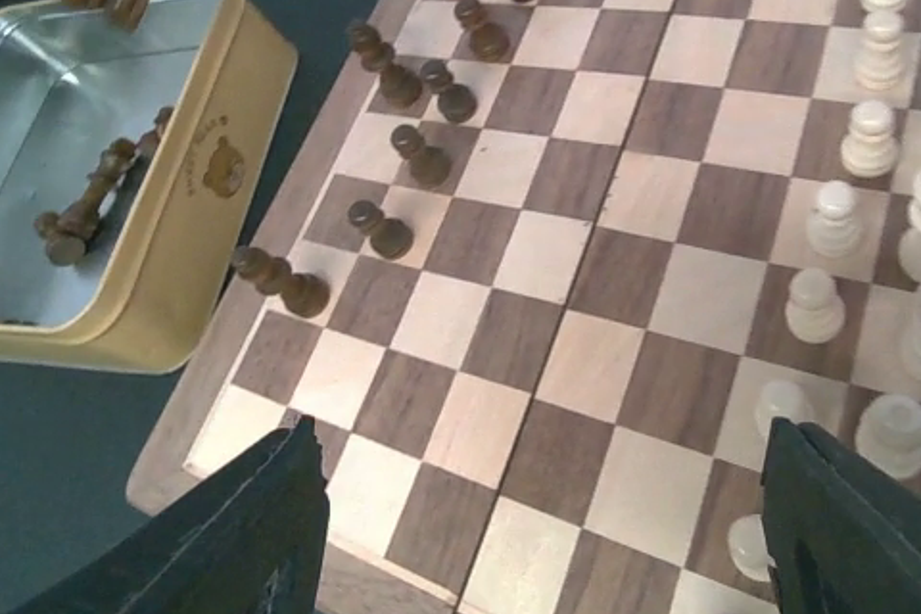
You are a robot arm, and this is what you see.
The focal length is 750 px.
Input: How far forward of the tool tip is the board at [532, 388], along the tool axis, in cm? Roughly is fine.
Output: 12
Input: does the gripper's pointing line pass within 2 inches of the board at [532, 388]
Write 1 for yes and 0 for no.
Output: 0
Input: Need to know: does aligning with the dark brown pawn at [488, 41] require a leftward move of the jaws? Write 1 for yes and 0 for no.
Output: 1
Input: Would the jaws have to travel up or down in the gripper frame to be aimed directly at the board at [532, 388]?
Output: down
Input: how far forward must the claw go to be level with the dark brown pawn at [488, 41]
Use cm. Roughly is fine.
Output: 23
